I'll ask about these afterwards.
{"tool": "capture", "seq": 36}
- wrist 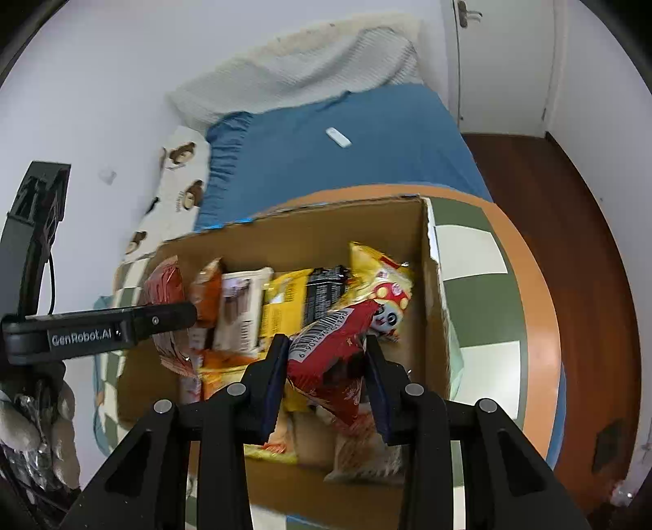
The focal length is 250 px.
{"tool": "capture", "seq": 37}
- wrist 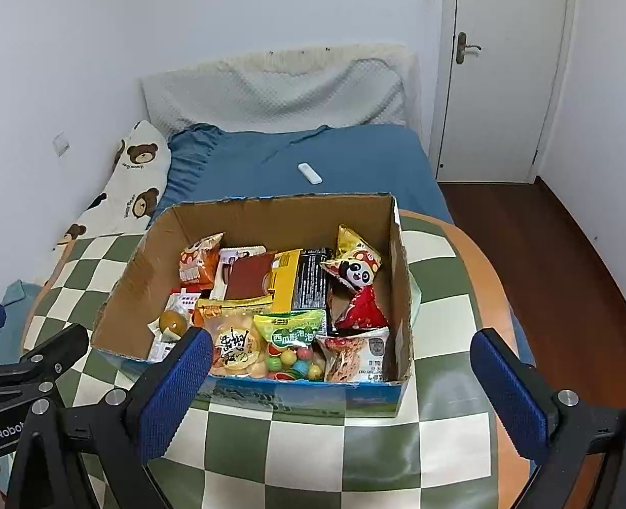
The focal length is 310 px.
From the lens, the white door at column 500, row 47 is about 1233 millimeters away.
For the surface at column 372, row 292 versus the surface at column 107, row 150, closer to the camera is the surface at column 372, row 292.
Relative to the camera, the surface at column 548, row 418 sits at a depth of 56 millimeters.
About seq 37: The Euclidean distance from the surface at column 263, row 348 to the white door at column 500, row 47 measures 1869 millimeters.
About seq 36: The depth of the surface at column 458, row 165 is 732 millimeters.
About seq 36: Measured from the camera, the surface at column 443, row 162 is 757 millimeters away.
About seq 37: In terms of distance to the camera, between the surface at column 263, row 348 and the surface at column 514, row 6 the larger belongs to the surface at column 514, row 6.
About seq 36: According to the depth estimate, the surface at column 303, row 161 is 971 millimeters from the camera.
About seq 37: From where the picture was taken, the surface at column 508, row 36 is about 1172 millimeters away.
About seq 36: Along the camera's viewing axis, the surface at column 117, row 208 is 890 millimeters out.
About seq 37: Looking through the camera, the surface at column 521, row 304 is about 1247 millimeters away.
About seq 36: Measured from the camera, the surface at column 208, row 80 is 1047 millimeters away.
